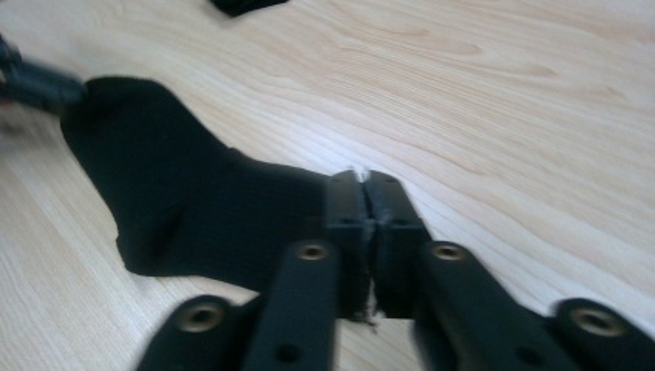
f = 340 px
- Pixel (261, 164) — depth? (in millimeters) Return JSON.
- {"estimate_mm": 209}
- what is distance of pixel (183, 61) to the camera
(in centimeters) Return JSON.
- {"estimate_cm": 28.4}
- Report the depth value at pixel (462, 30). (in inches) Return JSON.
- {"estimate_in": 9.9}
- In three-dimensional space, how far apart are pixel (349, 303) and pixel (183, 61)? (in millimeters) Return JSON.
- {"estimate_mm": 276}
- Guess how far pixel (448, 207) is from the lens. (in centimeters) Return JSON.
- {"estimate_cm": 17.7}
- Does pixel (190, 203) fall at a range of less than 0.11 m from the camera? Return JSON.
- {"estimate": false}
